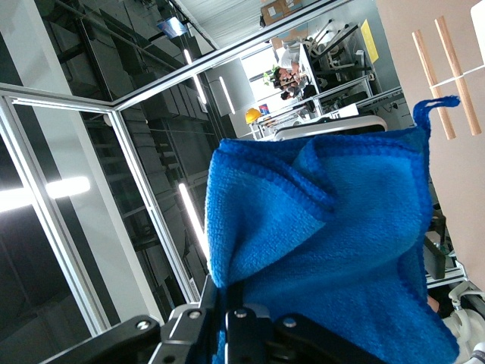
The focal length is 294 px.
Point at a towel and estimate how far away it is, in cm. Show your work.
Pixel: (333, 236)
Endpoints: (206, 230), (426, 230)
Size in the image = 426 - 206 = 220 px
True size: about 11.1 cm
Depth = focal length * true size / size in the image = 294 * 11.1 / 220 = 14.8 cm
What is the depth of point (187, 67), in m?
1.157
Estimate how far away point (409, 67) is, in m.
1.010
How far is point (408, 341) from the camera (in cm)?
14.5
